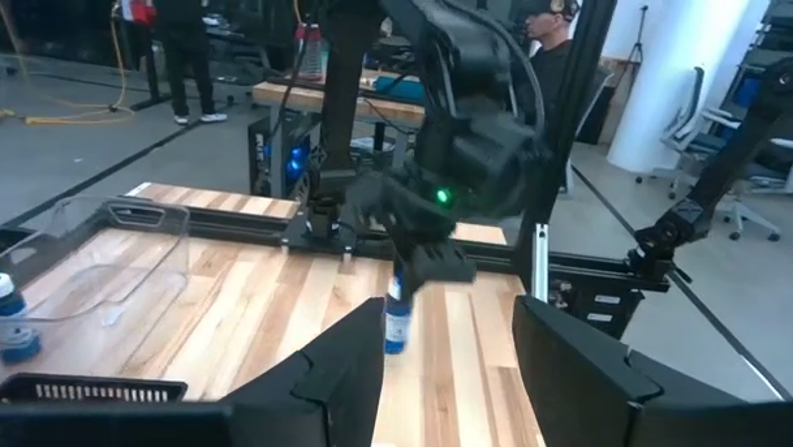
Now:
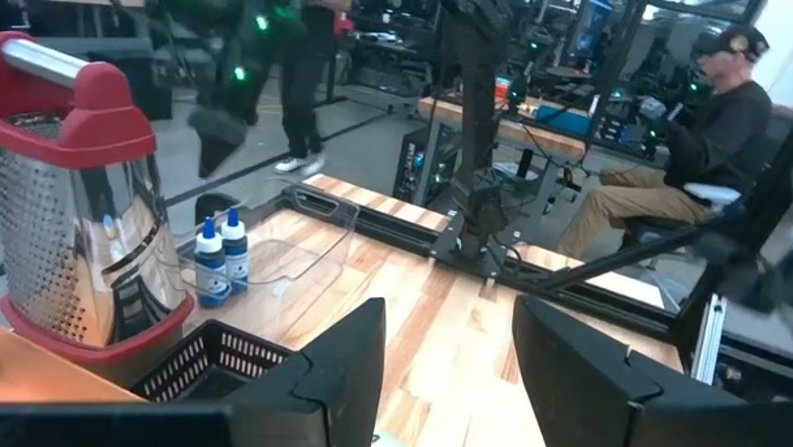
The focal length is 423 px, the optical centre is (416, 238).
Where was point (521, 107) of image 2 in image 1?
[361, 81]
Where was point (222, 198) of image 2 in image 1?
[10, 232]
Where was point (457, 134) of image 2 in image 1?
[307, 117]
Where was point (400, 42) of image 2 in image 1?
[226, 26]
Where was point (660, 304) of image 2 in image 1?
[503, 241]
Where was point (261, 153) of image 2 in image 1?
[82, 170]
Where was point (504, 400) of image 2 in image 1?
hidden
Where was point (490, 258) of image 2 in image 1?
[345, 234]
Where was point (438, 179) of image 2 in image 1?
[295, 166]
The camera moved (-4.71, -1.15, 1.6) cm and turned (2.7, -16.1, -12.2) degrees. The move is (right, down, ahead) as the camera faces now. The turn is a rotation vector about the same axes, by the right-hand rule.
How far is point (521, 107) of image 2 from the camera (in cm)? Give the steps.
Same point in image 1: (361, 81)
Lens distortion: small
Corrected for the turn = (361, 81) rotated by (-2.7, 16.1, 12.2) degrees = (512, 106)
Shift in x = 512 - 521 = -9 px, too small to triangulate
Depth ≈ 207.4 cm
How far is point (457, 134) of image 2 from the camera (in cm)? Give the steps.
Same point in image 1: (307, 117)
Lens distortion: small
Corrected for the turn = (307, 117) rotated by (-2.7, 16.1, 12.2) degrees = (453, 134)
Shift in x = 453 - 457 = -4 px, too small to triangulate
Depth ≈ 218.9 cm
